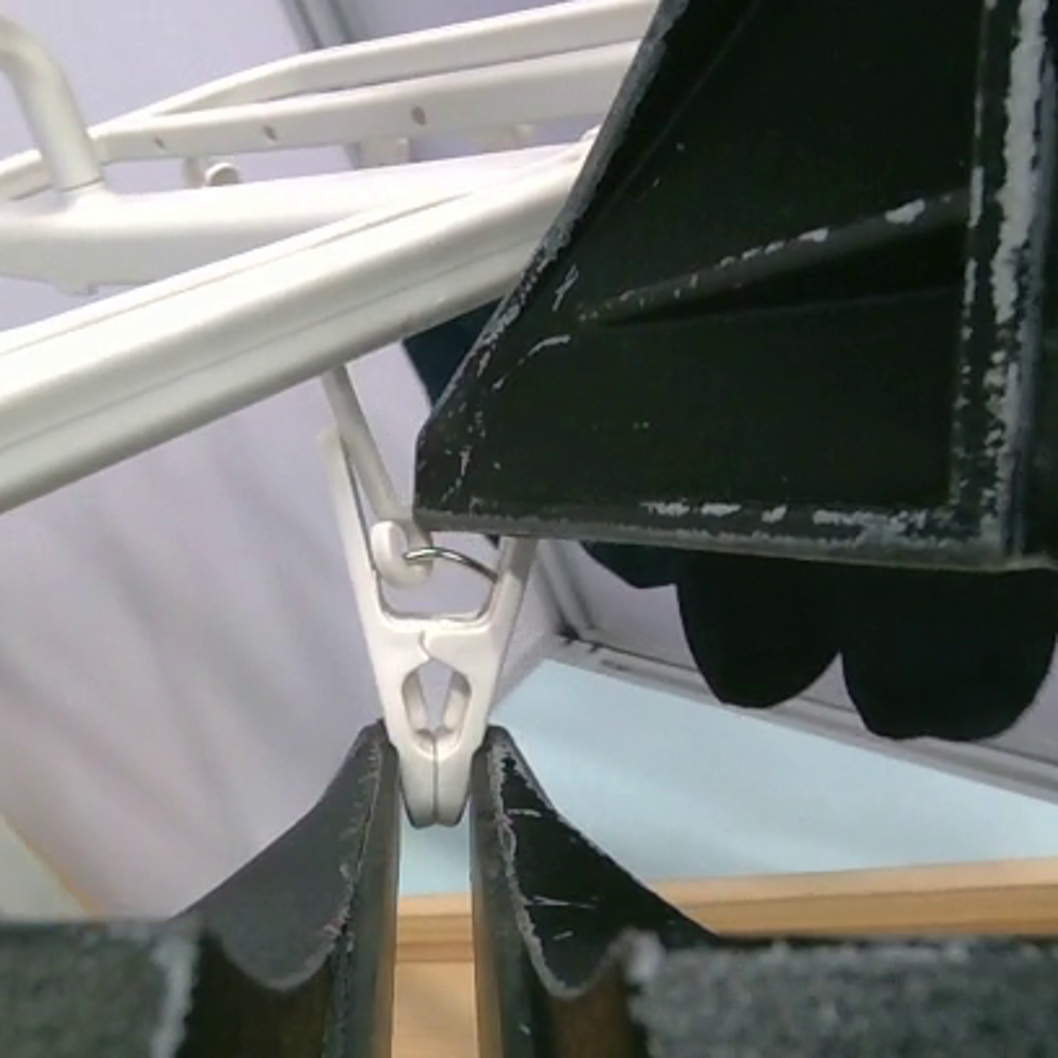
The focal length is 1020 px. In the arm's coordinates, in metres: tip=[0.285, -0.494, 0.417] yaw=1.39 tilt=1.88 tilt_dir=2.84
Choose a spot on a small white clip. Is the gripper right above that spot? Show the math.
Small white clip: at (403, 641)
Going straight down, the gripper lands at: (437, 750)
Offset right in the image ≈ 0.006 m (measured parallel to the ground, though from here the point appears left of the landing spot)
Offset up in the image ≈ -0.008 m (measured parallel to the ground, though from here the point appears above the landing spot)
Image right, in the arm's axes = (cos(yaw), sin(yaw)) = (cos(1.39), sin(1.39)) = (0.180, 0.984)
Image up, in the arm's axes = (-sin(yaw), cos(yaw)) = (-0.984, 0.180)
Move = offset right × image right + offset up × image up = 0.006 × (0.180, 0.984) + (-0.008) × (-0.984, 0.180) = (0.009, 0.004) m
New position = tip + move = (0.285, -0.494) + (0.009, 0.004) = (0.294, -0.490) m
Length of the move = √(0.009² + 0.004²) = 0.010 m
Lined up (within 0.02 m)? 0.010 < 0.02, so yes
